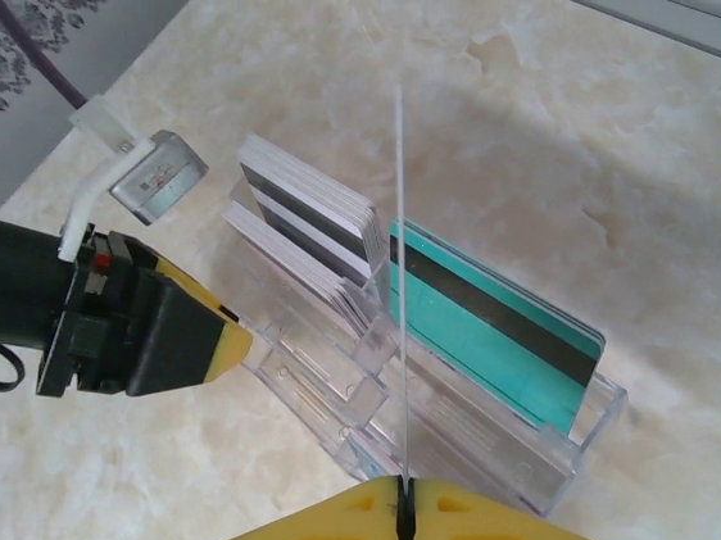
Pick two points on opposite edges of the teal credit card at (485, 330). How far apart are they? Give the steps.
Physical size ~ 7.5 cm
Edge pixels: (407, 284), (585, 389)
Size in the image = sqrt((585 - 407)**2 + (389 - 284)**2) = 207 px
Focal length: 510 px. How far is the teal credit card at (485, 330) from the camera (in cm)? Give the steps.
Distance = focal length * physical size / size in the image = 510 * 7.5 / 207 = 18.5 cm
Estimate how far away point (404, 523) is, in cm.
7.9
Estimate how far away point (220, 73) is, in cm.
46.2
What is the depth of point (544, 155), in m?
0.299
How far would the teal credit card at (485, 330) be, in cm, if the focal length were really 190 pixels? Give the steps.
Distance = focal length * physical size / size in the image = 190 * 7.5 / 207 = 6.9 cm
